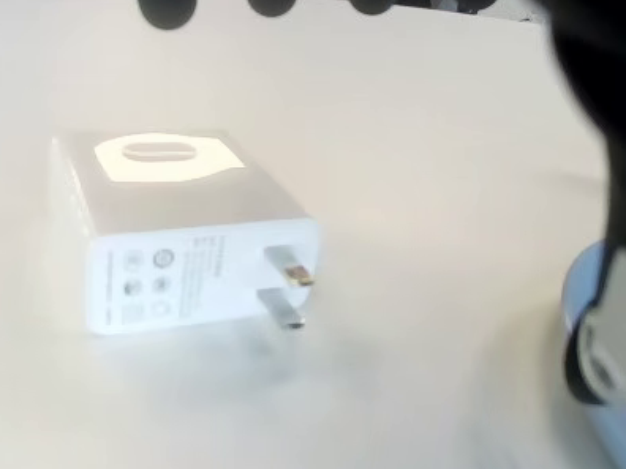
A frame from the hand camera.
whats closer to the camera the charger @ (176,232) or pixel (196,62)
charger @ (176,232)
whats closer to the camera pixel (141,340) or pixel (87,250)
pixel (87,250)
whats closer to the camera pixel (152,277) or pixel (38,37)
pixel (152,277)
